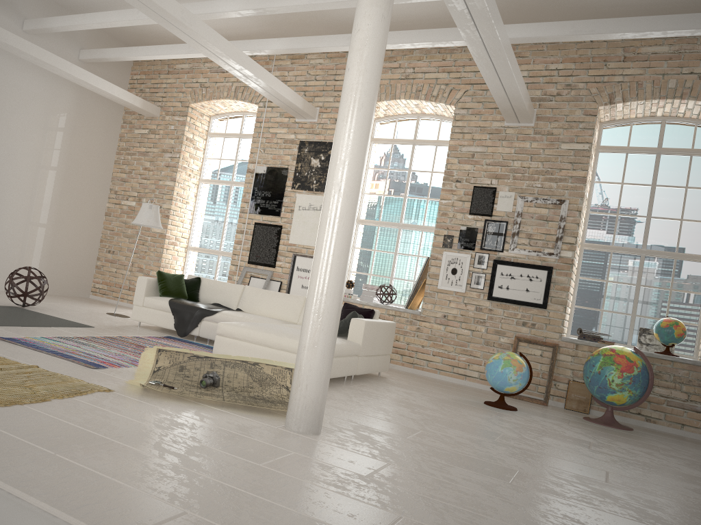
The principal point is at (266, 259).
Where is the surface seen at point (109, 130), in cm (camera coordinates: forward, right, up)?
(1133, -292, 239)

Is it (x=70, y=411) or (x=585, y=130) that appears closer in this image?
(x=70, y=411)

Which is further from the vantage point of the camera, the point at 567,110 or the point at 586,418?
the point at 567,110

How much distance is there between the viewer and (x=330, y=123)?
9360 mm

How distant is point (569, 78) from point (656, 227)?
7.13 ft

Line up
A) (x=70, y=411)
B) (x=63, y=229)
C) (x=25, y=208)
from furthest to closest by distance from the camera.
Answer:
1. (x=63, y=229)
2. (x=25, y=208)
3. (x=70, y=411)

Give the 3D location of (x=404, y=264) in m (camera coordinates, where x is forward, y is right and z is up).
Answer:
(9.25, 2.10, -0.07)

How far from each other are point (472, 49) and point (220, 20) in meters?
4.76

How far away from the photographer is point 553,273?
758cm

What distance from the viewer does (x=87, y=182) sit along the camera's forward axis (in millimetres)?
11056

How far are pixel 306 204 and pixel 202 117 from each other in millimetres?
3067

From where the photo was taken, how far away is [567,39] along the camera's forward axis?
6.73 meters

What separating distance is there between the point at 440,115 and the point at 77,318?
19.6ft

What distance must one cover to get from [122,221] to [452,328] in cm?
624

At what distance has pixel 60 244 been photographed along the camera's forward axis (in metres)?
10.7

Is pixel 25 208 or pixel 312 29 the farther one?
pixel 25 208

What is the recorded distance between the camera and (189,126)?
428 inches

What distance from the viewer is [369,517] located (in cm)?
261

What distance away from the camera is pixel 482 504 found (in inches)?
120

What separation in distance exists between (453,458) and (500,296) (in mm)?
4414

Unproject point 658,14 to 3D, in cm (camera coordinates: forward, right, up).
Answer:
(716, 461, 288)

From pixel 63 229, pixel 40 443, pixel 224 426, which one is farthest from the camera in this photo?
pixel 63 229

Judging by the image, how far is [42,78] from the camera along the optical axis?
9951mm
